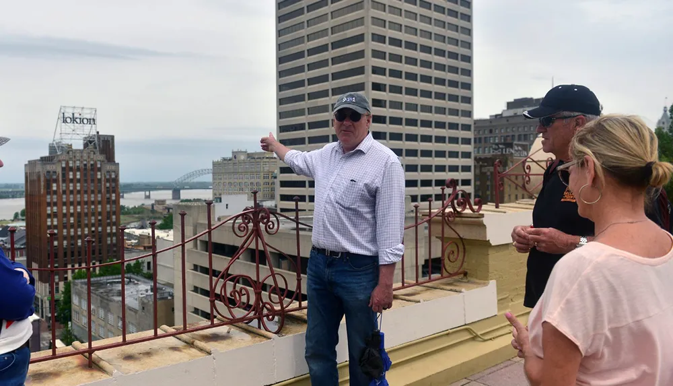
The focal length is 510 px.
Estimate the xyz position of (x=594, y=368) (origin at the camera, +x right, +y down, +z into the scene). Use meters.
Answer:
(0.74, 0.50, 1.46)

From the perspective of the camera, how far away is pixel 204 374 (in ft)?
9.62

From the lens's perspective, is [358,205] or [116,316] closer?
[358,205]

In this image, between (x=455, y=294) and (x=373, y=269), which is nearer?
(x=373, y=269)

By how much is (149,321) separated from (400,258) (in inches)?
1820

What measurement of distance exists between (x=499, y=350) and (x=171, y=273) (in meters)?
53.9

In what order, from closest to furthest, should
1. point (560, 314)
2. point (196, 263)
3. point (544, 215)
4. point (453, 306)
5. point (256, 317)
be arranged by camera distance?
1. point (560, 314)
2. point (544, 215)
3. point (256, 317)
4. point (453, 306)
5. point (196, 263)

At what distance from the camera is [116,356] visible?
9.70 ft

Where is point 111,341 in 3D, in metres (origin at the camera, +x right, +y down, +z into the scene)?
(-1.39, 0.91, 3.12)

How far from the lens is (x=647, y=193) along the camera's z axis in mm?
1656

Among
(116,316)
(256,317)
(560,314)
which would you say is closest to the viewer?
(560,314)

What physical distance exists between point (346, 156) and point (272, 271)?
0.88 m

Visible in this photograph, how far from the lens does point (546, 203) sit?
2799 millimetres

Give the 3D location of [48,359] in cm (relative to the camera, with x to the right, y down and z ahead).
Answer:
(-160, 92, 281)

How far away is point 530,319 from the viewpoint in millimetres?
1605

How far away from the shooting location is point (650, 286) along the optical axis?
1432mm

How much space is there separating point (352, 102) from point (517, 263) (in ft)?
9.79

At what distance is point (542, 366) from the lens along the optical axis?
149 centimetres

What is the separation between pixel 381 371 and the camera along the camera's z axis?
3014 millimetres

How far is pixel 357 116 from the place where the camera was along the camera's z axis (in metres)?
3.06

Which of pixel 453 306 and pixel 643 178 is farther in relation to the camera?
pixel 453 306

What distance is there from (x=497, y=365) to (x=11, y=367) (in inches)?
151

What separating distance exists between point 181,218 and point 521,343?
2098mm
